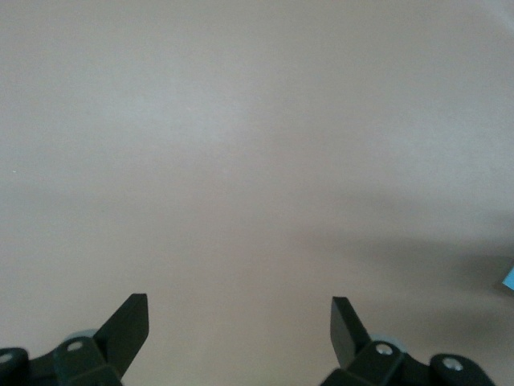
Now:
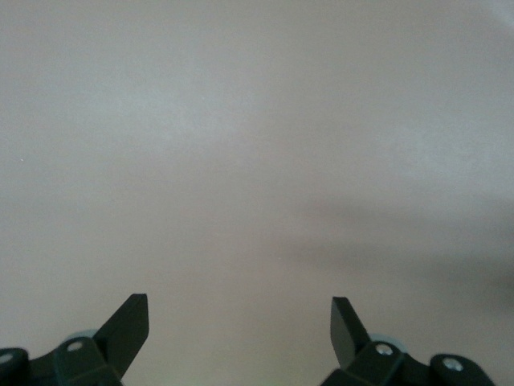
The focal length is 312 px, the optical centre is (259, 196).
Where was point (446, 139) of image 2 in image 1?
[437, 147]
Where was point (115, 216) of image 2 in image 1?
[102, 226]
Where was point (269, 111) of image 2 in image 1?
[252, 120]
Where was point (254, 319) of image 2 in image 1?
[240, 329]
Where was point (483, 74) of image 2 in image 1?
[477, 78]
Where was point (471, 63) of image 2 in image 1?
[464, 66]
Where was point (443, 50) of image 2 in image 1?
[434, 53]
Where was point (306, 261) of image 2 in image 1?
[292, 272]
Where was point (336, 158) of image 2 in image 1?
[322, 168]
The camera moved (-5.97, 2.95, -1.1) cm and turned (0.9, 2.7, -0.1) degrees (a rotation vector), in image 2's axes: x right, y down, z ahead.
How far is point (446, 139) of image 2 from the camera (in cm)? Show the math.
Match in image 1: (437, 147)
Lens distortion: small
Corrected for the turn = (437, 147) rotated by (-0.9, -2.7, 0.1) degrees = (418, 153)
Shift in x = 418 - 446 = -28 px
Pixels from centre = 418 - 259 = 159 px
Depth = (focal length * move right - pixels from centre * move ahead) / shift = (312 * (-5.97) - 159 * (-1.1)) / (-28) = (-1862.64 - (-174.9)) / (-28) = -1687.74 / (-28) = 60.3 cm
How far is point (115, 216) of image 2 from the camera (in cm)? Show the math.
Match in image 1: (102, 226)
Lens distortion: small
Corrected for the turn = (102, 226) rotated by (-0.9, -2.7, 0.1) degrees = (83, 231)
Shift in x = 83 - 115 = -32 px
Pixels from centre = 83 - 259 = -176 px
Depth = (focal length * move right - pixels from centre * move ahead) / shift = (312 * (-5.97) - (-176) * (-1.1)) / (-32) = (-1862.64 - 193.6) / (-32) = -2056.24 / (-32) = 64.3 cm
